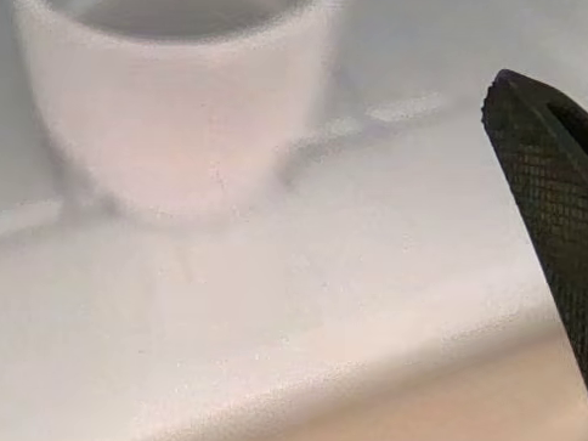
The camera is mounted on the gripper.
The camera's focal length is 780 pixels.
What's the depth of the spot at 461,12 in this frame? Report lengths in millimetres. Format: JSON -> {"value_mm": 273}
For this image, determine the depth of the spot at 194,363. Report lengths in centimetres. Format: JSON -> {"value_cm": 20.8}
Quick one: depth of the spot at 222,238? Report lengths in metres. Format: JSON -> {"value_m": 0.226}
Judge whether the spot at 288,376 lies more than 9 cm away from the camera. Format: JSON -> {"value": true}
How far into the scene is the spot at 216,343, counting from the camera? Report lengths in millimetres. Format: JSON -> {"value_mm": 212}
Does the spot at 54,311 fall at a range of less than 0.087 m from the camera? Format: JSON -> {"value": false}
